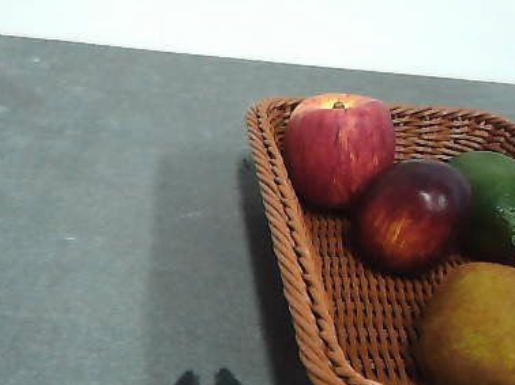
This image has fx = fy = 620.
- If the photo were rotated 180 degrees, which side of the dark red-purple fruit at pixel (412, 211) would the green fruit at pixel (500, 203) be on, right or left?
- Left
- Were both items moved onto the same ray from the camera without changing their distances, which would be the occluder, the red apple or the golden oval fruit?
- The golden oval fruit
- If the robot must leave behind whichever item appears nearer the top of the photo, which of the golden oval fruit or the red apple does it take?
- The golden oval fruit
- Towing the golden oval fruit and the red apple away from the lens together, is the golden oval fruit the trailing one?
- Yes
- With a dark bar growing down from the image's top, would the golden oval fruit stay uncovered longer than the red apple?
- Yes
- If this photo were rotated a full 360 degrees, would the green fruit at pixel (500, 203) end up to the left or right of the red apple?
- Right
